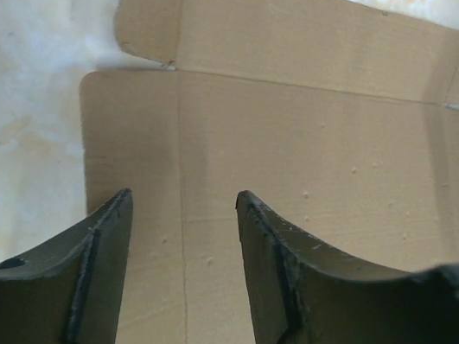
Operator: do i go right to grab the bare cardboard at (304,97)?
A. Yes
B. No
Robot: A
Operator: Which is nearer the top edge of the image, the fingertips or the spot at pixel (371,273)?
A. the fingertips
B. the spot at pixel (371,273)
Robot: A
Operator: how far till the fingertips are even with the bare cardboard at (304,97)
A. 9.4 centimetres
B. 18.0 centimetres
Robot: A
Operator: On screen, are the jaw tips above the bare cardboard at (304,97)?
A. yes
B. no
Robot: B
